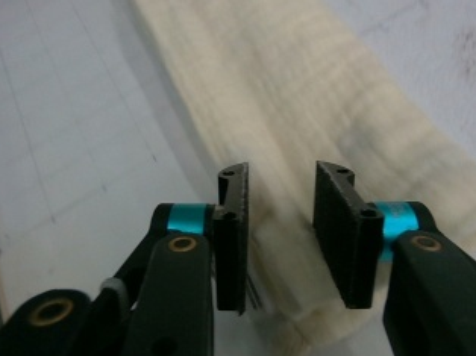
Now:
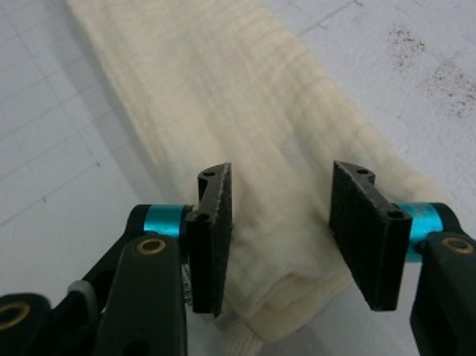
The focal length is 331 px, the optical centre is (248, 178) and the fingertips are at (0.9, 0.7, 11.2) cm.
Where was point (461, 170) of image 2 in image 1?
out of view
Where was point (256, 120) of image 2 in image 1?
[313, 116]
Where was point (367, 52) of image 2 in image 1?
[431, 56]
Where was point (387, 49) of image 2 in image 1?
[453, 53]
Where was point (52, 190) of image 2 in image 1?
[111, 179]
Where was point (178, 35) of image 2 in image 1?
[236, 32]
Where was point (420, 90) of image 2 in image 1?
out of view
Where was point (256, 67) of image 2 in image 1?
[315, 62]
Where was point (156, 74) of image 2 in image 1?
[219, 77]
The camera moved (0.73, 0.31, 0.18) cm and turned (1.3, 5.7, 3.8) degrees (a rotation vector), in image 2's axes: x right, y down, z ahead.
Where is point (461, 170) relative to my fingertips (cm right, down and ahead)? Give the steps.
Same point in image 1: out of view, so can't triangulate
Estimated depth ≈ 11.8 cm
Right of the camera = (x - centre x) × depth / focal length = (461 - 248) × 11.8 / 331 = 7.6 cm
Down from the camera = (y - centre y) × depth / focal length = (170 - 178) × 11.8 / 331 = -0.3 cm
Offset = (right, down, depth) - fingertips = (7.6, -0.3, 11.8) - (0.9, 0.7, 11.2) = (6.7, -1.0, 0.6) cm
If I closed now, would that point be between the fingertips? no
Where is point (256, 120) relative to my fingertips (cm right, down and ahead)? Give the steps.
Same point in image 1: (313, 116)
Lens distortion: small
With the camera's turn undone = (313, 116) rotated by (-1.3, -5.7, -3.8) degrees = (275, 122)
Disparity in x = 275 - 256 = 19 px
Pixels from centre = 275 - 248 = 27 px
Depth = (focal length × move right - pixels from centre × move ahead) / disparity = (331 × 0.73 - 27 × 0.18) / 19 = (241.63 - 4.86) / 19 = 236.77 / 19 = 12.5 cm
Right of the camera = (x - centre x) × depth / focal length = (256 - 248) × 12.5 / 331 = 0.3 cm
Down from the camera = (y - centre y) × depth / focal length = (120 - 178) × 12.5 / 331 = -2.2 cm
Offset = (right, down, depth) - fingertips = (0.3, -2.2, 12.5) - (0.9, 0.7, 11.2) = (-0.6, -2.9, 1.3) cm
If I closed now, would that point be between the fingertips? no
